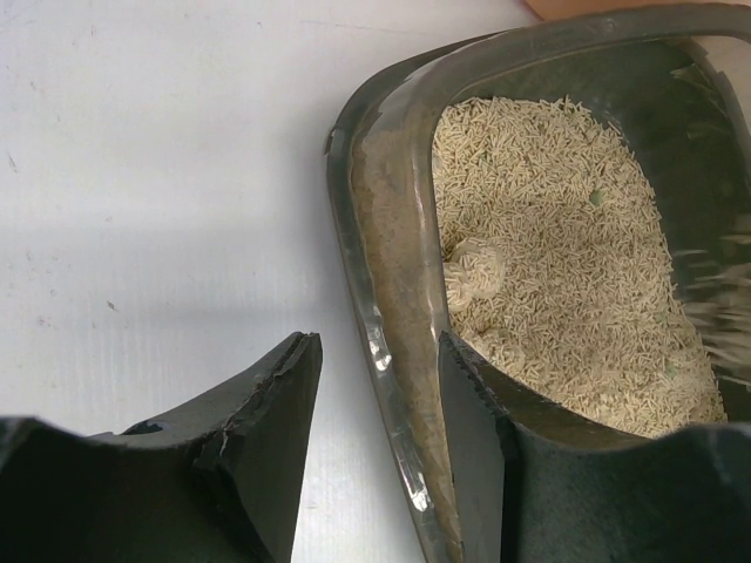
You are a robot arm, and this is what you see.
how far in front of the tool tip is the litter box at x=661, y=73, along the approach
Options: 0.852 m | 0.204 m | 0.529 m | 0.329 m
0.204 m
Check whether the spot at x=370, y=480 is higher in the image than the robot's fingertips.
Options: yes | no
no
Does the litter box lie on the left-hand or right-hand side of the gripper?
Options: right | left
right
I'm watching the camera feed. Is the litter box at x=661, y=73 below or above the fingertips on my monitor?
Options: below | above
above
